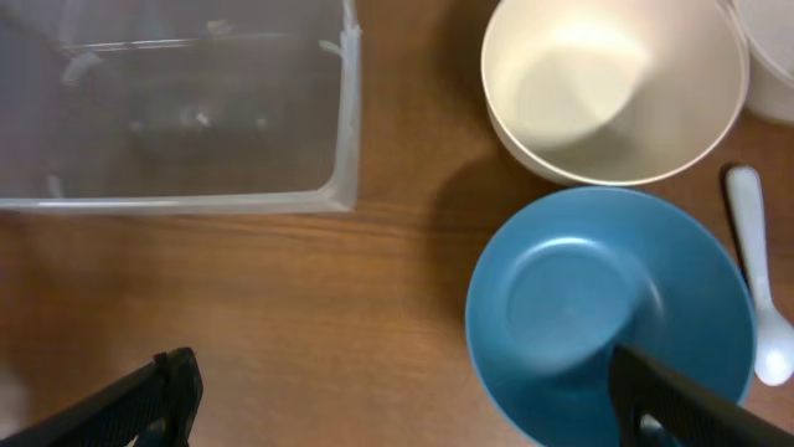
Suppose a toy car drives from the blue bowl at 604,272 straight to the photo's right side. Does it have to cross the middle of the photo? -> no
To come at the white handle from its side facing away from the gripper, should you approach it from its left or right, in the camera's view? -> right
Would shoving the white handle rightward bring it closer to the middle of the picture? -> no
